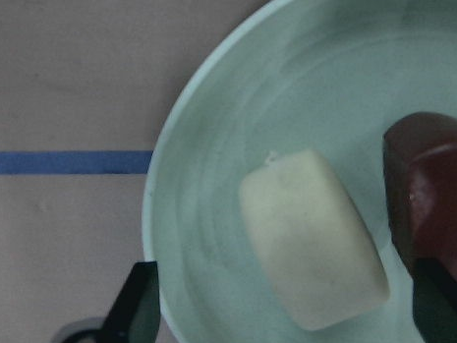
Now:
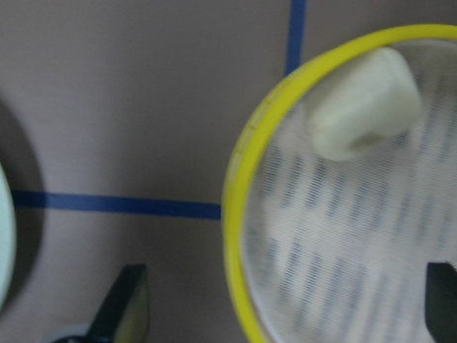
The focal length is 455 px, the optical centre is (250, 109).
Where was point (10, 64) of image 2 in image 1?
out of view
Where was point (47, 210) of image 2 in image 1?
out of view
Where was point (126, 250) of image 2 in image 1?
out of view
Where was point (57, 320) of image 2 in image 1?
out of view
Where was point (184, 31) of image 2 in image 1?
out of view
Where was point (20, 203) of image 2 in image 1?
out of view
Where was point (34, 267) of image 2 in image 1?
out of view
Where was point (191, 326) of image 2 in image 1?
out of view
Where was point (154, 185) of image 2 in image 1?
out of view
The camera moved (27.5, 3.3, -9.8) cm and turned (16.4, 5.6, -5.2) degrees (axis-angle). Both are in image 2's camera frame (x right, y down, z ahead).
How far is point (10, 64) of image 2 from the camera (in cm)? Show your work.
Same point in image 1: out of view, so can't triangulate
Depth by eye ≈ 27.6 cm
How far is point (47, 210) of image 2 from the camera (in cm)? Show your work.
Same point in image 1: out of view, so can't triangulate
Depth by eye ≈ 28.0 cm
